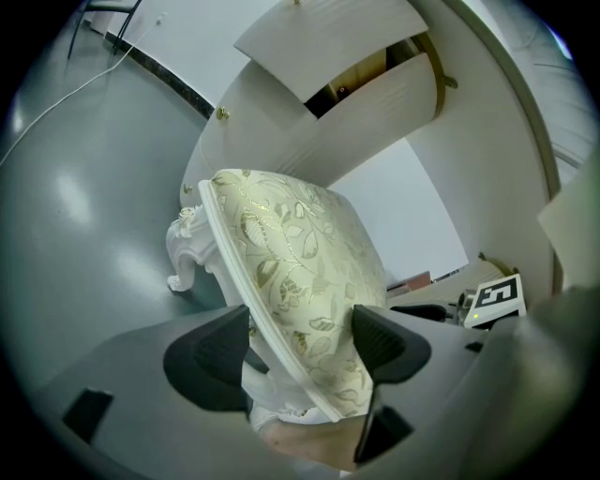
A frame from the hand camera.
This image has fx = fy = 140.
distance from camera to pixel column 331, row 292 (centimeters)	9.0
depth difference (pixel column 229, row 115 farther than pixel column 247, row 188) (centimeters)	11.6
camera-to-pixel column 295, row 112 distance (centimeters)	17.3
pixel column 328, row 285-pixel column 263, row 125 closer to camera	pixel column 328, row 285
